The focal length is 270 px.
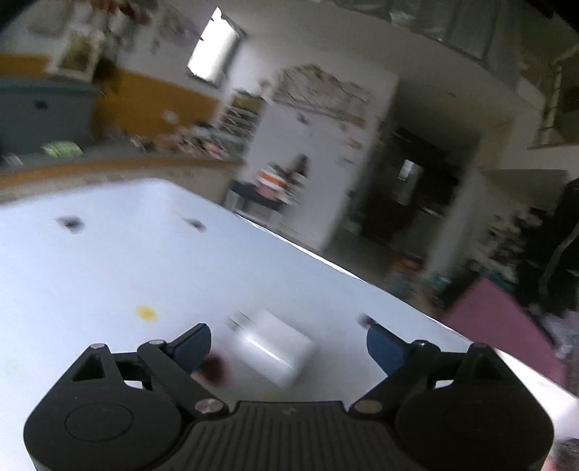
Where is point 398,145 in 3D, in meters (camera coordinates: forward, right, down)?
(3.669, 1.707, -1.851)

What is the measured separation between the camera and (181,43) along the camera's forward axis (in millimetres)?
1557

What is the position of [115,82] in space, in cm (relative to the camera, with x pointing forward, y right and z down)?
(128.3, -122.2, -128.9)

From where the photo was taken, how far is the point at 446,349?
309 millimetres

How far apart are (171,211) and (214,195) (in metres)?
2.210

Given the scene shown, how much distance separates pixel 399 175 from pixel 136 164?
370.4 cm

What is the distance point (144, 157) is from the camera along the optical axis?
4.614 feet

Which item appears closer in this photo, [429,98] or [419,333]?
[419,333]

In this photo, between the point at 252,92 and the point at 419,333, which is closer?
the point at 419,333

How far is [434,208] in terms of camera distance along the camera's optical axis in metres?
3.230

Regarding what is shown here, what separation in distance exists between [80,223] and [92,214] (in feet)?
0.100

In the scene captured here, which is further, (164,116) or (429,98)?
(429,98)

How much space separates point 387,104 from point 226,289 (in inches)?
102.31

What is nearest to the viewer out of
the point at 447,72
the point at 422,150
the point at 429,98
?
the point at 447,72

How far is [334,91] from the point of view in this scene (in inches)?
86.31

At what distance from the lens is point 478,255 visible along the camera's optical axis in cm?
160.3

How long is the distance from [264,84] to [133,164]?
5.834 ft

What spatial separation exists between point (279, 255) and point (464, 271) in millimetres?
1912

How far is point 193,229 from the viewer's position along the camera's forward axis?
0.327 m

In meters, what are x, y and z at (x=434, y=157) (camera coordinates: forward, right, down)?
(3.535, 2.283, -1.670)

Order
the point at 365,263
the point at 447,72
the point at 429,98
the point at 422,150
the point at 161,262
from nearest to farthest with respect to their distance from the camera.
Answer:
1. the point at 161,262
2. the point at 447,72
3. the point at 429,98
4. the point at 365,263
5. the point at 422,150

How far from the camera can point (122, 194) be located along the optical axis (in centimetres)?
33.2

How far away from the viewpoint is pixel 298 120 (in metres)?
2.391
